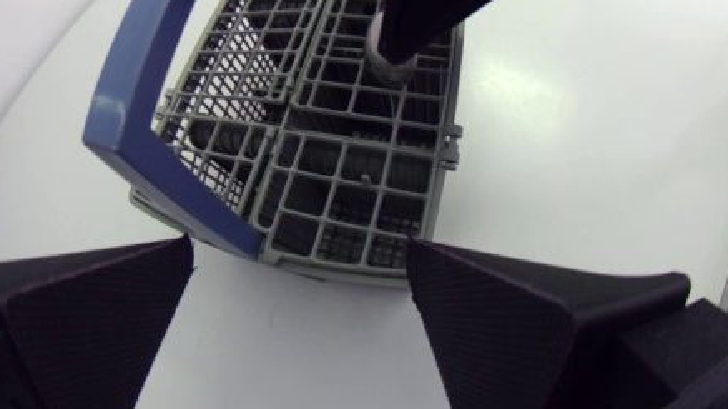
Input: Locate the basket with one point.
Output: (295, 128)
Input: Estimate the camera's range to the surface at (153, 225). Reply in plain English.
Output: Somewhere near 11.7 inches.
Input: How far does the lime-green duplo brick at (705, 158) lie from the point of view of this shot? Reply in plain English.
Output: This photo doesn't show any lime-green duplo brick.
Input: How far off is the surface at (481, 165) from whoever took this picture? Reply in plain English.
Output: Depth: 10.6 inches.
